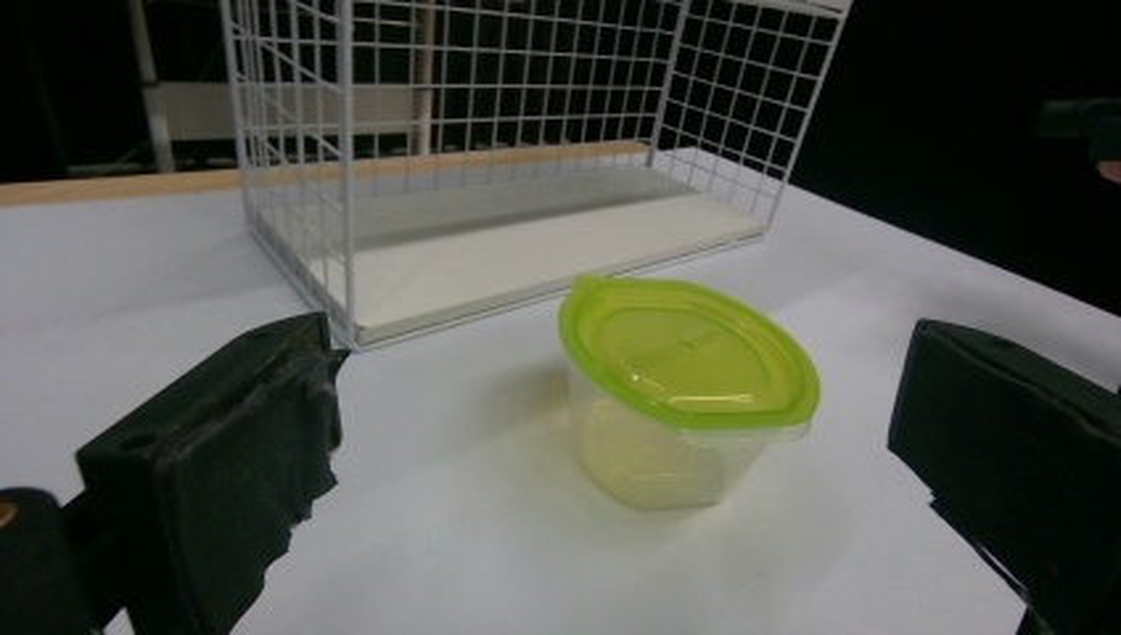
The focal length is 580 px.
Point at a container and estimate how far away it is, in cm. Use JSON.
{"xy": [694, 387], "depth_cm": 21.2}
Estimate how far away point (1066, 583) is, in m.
0.064
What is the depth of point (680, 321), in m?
0.251
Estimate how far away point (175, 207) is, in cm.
38.6
